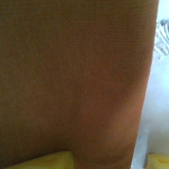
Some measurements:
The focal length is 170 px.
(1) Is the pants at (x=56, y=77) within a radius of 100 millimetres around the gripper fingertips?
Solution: Yes.
